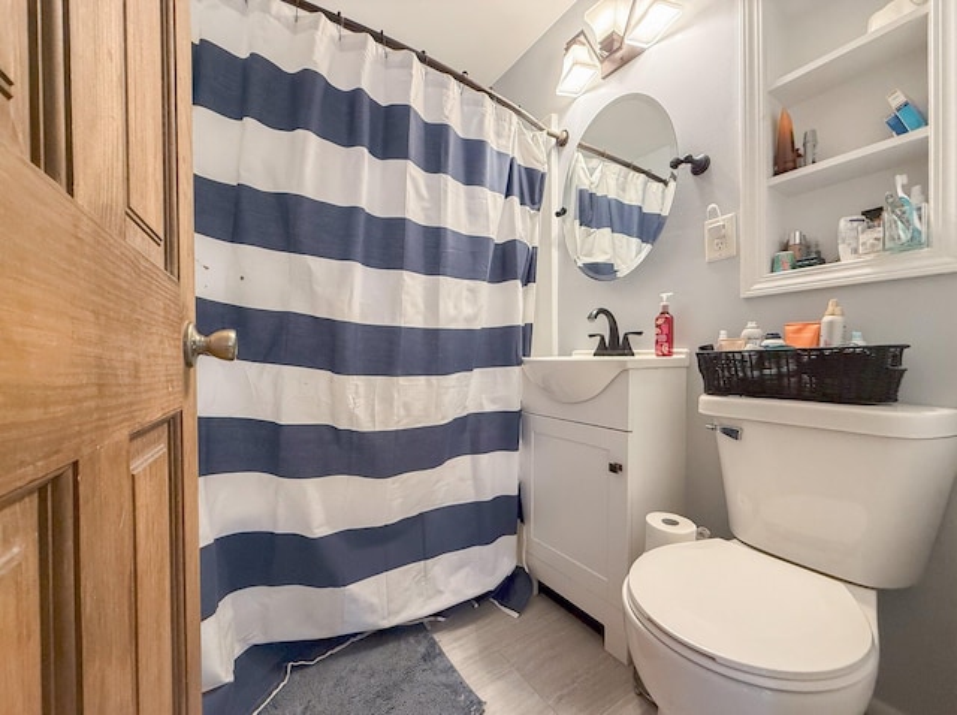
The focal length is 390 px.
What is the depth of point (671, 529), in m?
1.060
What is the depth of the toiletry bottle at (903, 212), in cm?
88.8
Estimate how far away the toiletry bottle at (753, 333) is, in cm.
106.7
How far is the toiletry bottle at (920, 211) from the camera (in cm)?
86.3
